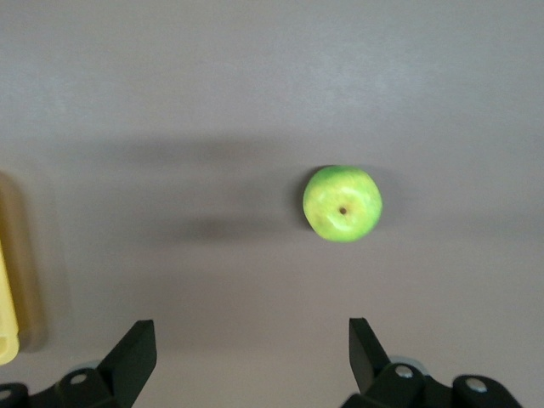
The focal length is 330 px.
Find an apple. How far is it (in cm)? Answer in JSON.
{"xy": [342, 197], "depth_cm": 32.3}
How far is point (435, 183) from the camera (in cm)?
37.7
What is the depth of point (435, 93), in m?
0.35
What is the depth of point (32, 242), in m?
0.42
